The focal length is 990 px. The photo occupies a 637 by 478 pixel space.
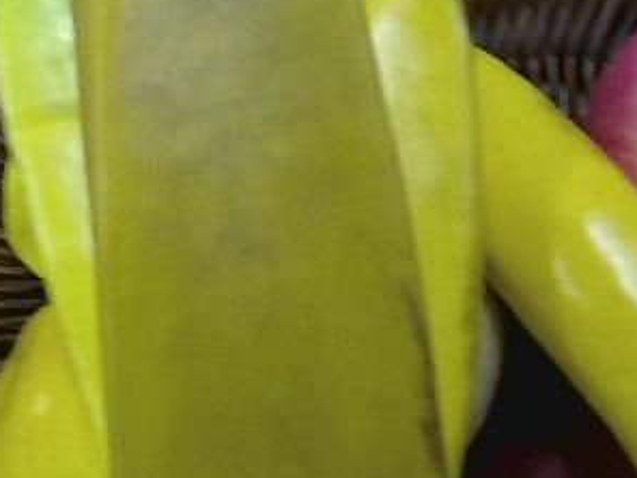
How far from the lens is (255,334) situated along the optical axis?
0.116m

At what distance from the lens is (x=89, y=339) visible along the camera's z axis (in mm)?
216

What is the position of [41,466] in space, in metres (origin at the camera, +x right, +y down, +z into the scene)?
(-0.070, 0.058, 0.247)

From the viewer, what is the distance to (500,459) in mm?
256

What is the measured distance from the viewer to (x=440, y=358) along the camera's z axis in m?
0.211

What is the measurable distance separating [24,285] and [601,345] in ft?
0.591

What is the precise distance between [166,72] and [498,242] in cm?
13.3

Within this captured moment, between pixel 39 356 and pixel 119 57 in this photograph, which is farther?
pixel 39 356

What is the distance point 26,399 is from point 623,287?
0.147 metres

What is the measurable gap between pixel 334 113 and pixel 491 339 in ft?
0.449

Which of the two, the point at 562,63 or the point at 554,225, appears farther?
the point at 562,63

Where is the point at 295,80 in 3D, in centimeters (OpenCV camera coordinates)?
(-0.3, -1.9, 12.2)

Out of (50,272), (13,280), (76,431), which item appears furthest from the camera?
(13,280)

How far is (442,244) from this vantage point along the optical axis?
0.215m

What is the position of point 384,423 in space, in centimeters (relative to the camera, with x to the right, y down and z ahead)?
(0.8, 2.2, 11.9)

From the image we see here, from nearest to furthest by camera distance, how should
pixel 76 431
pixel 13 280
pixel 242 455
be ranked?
pixel 242 455 < pixel 76 431 < pixel 13 280

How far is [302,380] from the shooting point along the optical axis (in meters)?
0.116

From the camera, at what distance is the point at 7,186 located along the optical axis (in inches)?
11.20

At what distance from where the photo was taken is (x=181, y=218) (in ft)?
0.387

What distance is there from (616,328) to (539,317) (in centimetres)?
1.8

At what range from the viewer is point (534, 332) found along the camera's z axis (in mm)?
238

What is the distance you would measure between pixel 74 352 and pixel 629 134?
5.65 inches

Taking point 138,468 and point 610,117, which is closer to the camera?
point 138,468
